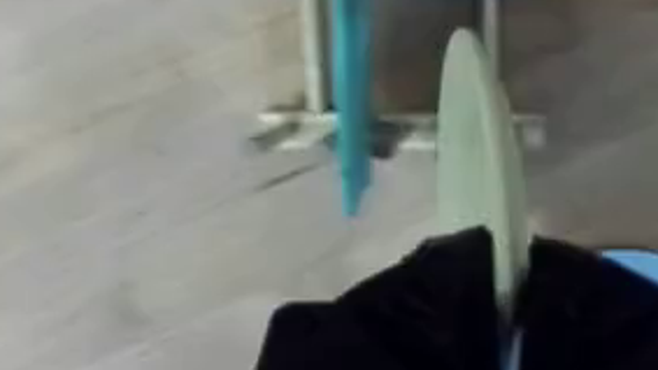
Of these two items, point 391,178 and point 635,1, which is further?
point 391,178

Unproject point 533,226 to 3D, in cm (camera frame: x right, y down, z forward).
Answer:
(9.5, 2.0, 38.8)

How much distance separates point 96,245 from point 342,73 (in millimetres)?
208

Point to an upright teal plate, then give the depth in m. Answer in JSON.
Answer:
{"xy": [349, 50], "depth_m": 0.272}

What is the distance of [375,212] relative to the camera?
1.320 ft

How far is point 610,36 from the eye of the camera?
0.361 meters

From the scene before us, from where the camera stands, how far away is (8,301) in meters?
0.451

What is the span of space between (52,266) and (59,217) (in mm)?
25

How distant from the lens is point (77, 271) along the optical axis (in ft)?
1.443

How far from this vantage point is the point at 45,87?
42.2 cm

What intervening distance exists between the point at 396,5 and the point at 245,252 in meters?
0.137

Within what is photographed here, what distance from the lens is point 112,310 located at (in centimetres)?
44.1

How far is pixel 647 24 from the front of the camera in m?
0.357

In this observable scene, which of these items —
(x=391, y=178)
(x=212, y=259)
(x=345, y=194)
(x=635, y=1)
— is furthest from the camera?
(x=212, y=259)

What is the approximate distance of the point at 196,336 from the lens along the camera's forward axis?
43.5 centimetres

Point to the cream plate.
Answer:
(473, 154)

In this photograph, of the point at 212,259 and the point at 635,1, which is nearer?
the point at 635,1

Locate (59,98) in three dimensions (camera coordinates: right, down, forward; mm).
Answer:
(-120, -39, 422)

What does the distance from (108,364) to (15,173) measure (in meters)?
0.102
